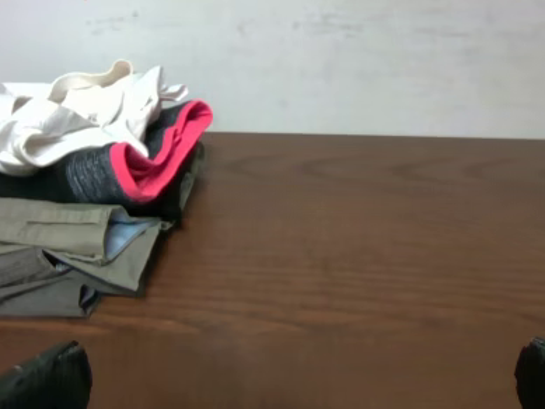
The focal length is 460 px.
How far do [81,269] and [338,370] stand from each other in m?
0.182

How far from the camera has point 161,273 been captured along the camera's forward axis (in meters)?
0.375

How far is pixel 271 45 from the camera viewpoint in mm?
559

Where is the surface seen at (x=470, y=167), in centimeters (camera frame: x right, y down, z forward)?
(24.6, -4.6, 54.8)

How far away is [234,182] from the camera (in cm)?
50.4

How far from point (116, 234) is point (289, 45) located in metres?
0.340

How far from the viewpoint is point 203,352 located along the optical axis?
30.8 centimetres

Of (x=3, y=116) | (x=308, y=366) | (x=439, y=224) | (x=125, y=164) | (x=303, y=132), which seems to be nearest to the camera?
(x=308, y=366)

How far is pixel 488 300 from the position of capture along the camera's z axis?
35.1cm

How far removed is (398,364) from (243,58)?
0.411 m

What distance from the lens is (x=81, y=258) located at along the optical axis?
0.307 m

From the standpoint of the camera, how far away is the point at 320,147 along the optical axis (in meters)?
0.584

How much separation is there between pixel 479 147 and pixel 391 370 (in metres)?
0.409

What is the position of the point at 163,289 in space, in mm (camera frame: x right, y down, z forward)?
(-84, 66, 359)

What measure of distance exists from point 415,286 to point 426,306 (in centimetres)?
2.2

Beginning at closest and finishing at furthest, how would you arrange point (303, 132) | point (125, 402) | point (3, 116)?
point (125, 402), point (3, 116), point (303, 132)

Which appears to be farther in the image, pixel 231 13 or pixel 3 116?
pixel 231 13

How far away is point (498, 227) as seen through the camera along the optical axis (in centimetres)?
43.8

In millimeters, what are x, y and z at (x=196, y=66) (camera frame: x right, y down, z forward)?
(-93, -171, 571)

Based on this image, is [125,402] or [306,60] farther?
[306,60]

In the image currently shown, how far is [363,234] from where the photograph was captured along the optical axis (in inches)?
16.74

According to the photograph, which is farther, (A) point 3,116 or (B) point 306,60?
(B) point 306,60

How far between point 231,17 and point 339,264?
32.9 cm
